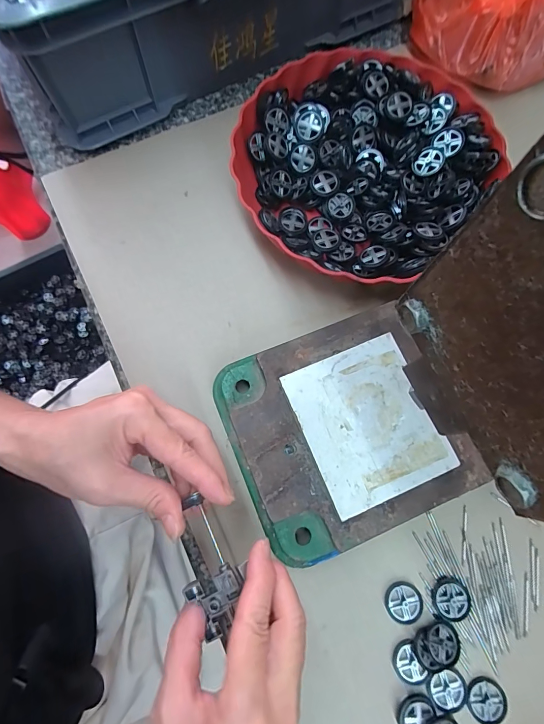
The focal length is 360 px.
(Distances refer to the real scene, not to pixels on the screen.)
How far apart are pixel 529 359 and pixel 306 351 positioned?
0.20 meters

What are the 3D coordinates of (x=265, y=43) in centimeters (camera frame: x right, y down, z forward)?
(-0.7, -33.7, 38.3)

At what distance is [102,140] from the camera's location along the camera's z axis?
362 millimetres

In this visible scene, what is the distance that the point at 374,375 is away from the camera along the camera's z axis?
0.882 feet

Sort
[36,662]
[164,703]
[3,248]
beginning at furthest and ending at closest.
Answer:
[3,248] > [36,662] > [164,703]

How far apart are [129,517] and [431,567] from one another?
11.51 inches

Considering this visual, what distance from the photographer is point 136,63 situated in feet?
1.07

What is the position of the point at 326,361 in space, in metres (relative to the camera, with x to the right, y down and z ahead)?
(0.040, -0.001, 0.271)

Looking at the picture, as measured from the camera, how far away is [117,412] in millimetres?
206

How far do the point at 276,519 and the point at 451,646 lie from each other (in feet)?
0.53

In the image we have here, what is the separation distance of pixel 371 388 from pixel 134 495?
0.566 ft

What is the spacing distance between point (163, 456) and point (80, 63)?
0.33 metres

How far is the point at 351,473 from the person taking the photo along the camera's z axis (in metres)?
0.25

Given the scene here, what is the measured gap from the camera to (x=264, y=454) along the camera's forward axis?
26.3 cm

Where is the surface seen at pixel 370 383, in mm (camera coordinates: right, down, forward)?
(73, 16, 267)

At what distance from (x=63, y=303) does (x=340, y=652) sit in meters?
1.03

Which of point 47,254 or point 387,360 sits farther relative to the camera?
point 47,254

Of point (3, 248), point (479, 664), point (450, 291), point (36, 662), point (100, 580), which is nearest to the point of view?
point (450, 291)

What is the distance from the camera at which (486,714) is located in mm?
257

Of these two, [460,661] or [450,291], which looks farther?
[460,661]

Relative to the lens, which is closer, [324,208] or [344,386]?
[344,386]

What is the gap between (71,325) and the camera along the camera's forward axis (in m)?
1.00

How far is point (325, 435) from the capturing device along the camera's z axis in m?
0.26
